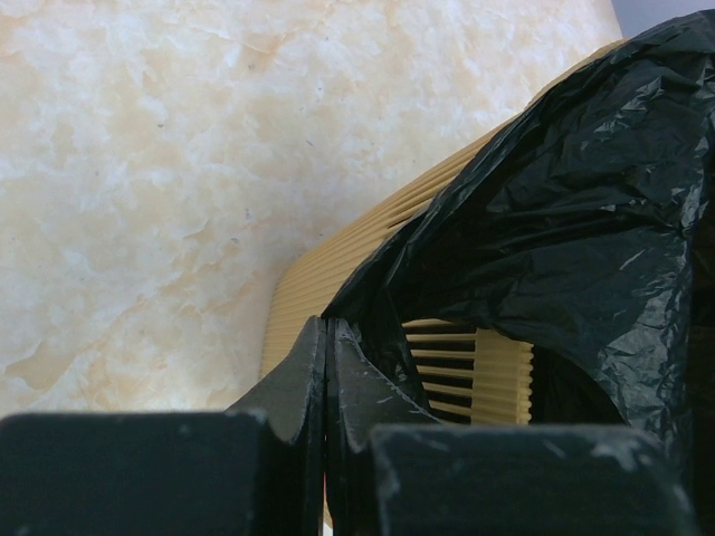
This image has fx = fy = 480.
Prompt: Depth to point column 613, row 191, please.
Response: Around 15.0cm

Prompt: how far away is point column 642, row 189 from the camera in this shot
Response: Around 14.8cm

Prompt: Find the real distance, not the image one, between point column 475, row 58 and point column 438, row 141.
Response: Around 12.3cm

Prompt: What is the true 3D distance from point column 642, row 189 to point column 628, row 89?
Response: Around 3.4cm

